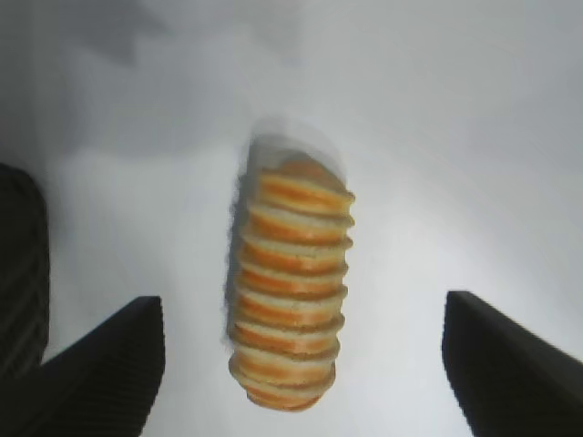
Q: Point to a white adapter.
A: I can't find the white adapter in this picture.
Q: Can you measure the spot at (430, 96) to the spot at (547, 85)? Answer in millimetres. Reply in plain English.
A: approx 53mm
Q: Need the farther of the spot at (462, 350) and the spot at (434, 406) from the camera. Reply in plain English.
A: I think the spot at (434, 406).
